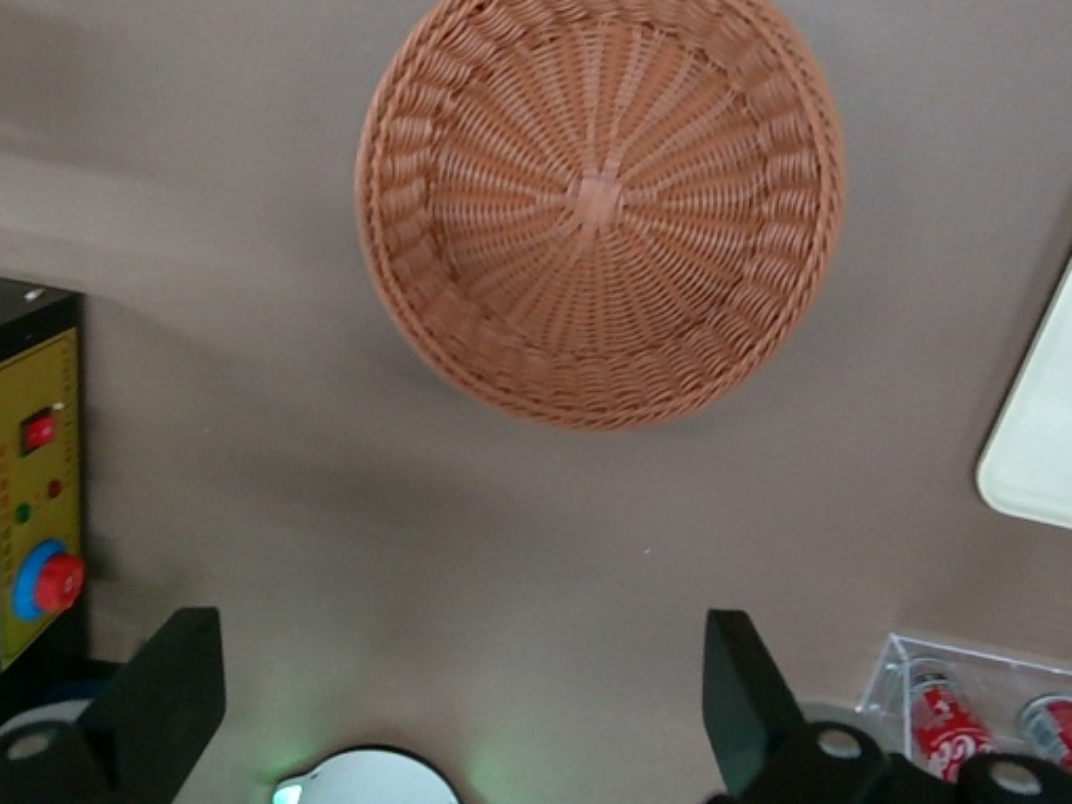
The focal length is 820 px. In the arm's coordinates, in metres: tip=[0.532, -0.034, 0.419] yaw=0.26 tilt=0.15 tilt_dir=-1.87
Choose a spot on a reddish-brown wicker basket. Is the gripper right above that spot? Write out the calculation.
Reddish-brown wicker basket: pixel (600, 180)
Where the gripper would land: (557, 262)
Gap right in the picture: about 0.029 m
Gap up in the picture: about 0.054 m
Picture right, in the arm's axes = (cos(yaw), sin(yaw)) = (cos(0.26), sin(0.26)) = (0.966, 0.257)
Picture up, in the arm's axes = (-sin(yaw), cos(yaw)) = (-0.257, 0.966)
Move = gap right * picture right + gap up * picture up = 0.029 * (0.966, 0.257) + 0.054 * (-0.257, 0.966) = (0.014, 0.060) m
New position = tip + move = (0.532, -0.034) + (0.014, 0.060) = (0.546, 0.026) m
Length of the move = sqrt(0.014^2 + 0.060^2) = 0.062 m
Lined up (within 0.02 m)? 0.062 >= 0.02, so no
